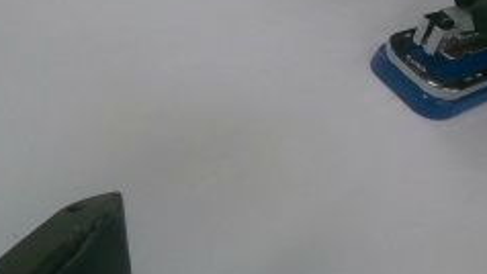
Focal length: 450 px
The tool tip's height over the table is 60 millimeters.
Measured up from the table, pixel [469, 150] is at 0 millimeters.
